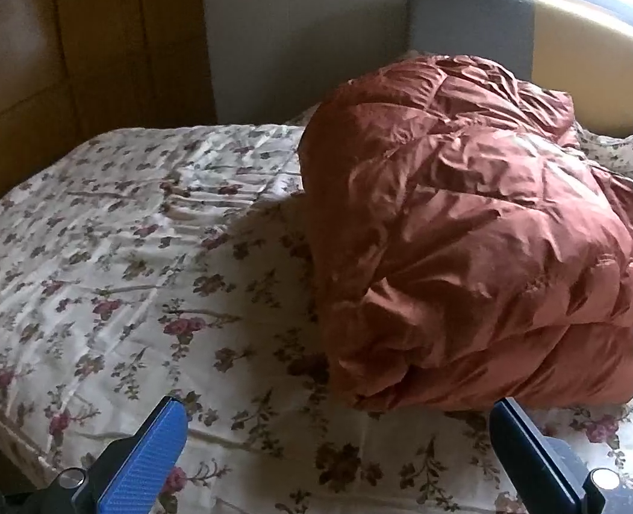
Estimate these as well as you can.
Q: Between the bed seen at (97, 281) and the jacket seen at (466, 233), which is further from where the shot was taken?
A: The more distant is the bed.
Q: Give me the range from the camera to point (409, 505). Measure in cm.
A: 15.4 cm or so.
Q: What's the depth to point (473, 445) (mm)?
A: I'd estimate 177 mm.
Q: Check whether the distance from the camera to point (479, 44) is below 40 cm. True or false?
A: false
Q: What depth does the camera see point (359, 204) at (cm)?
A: It's 21.8 cm away.
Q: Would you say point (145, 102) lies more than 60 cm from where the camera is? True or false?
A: true
